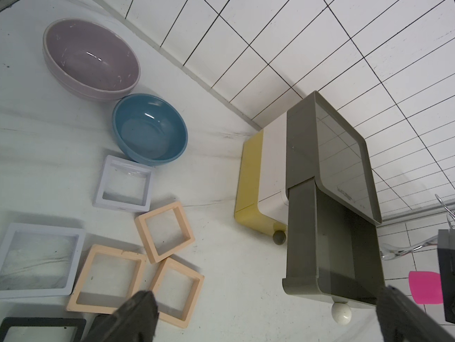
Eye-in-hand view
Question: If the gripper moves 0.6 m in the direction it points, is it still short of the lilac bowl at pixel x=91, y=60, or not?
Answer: No.

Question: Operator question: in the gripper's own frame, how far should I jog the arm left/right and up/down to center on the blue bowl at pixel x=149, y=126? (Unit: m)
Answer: Left 0.195 m and down 0.045 m.

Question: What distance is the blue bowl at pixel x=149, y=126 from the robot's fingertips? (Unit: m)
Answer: 0.395 m.

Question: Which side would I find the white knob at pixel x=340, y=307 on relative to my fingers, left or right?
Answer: Right.

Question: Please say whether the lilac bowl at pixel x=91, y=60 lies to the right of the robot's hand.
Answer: No.

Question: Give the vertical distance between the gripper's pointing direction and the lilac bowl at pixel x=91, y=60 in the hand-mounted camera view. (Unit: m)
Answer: Up 0.056 m.

